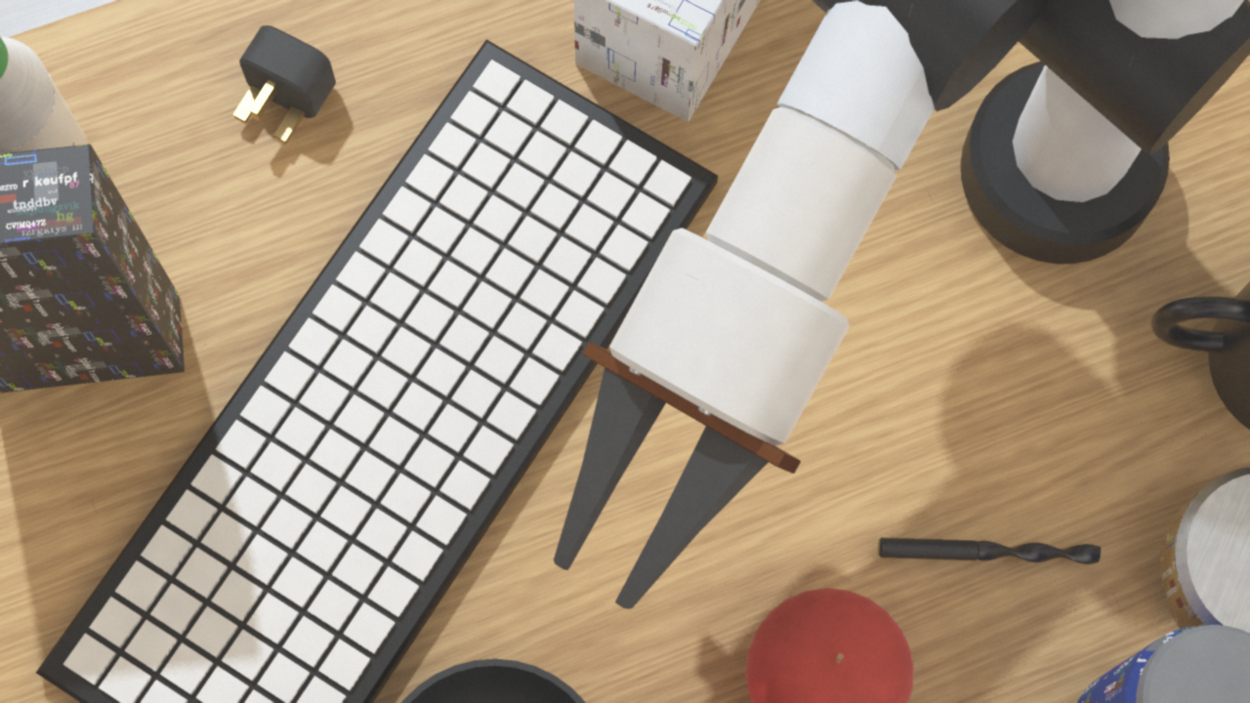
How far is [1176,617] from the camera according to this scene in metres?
0.960

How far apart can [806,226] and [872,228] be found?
0.211 meters

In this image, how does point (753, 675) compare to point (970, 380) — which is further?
point (970, 380)

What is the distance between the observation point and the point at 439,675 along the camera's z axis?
923 mm

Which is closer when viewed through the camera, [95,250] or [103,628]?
[95,250]

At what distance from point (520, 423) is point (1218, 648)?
1.049 feet

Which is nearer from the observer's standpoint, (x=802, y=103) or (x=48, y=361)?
(x=802, y=103)

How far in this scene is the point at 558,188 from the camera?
100.2 centimetres

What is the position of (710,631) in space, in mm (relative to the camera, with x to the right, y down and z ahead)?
(38, 125, 961)

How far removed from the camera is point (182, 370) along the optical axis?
0.988m

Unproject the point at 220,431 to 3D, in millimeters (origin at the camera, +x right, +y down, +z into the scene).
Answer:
(-182, 36, 970)

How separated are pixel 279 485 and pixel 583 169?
0.665 feet

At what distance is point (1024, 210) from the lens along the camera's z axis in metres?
0.983

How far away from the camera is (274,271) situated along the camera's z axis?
100.7 centimetres

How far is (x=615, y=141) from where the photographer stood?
101.0 centimetres

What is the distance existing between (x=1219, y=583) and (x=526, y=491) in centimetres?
30.7

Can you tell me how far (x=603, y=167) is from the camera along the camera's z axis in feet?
3.311

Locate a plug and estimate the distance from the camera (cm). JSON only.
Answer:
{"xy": [283, 79], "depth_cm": 99.4}
